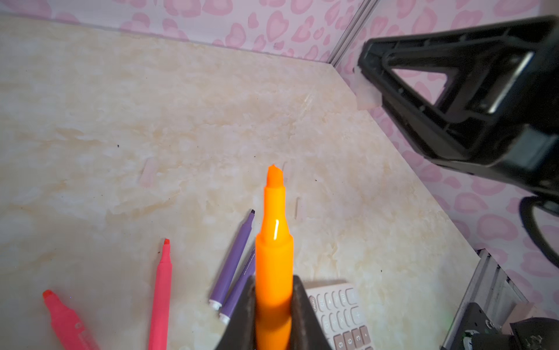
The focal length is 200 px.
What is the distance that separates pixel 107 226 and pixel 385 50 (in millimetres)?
300

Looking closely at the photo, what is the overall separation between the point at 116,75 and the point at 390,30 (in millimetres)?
742

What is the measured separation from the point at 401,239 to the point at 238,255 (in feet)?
1.169

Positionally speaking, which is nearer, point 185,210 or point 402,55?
point 402,55

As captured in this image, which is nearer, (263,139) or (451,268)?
(263,139)

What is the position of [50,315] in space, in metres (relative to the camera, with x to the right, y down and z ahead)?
(-0.195, 0.116, 0.171)

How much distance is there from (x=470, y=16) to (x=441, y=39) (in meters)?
0.615

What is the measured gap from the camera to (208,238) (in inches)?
10.08

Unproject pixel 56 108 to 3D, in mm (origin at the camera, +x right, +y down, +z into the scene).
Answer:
(-286, -82, 259)

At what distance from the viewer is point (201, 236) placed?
253mm

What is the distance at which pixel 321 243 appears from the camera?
324 millimetres

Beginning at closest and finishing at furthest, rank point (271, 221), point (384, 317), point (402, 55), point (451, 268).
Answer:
point (271, 221) < point (402, 55) < point (384, 317) < point (451, 268)

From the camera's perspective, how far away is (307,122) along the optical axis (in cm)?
48.0

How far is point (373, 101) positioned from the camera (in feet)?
0.431

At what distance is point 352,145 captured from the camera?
1.678ft

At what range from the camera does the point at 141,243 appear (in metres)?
0.224

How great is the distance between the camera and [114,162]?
0.256 metres
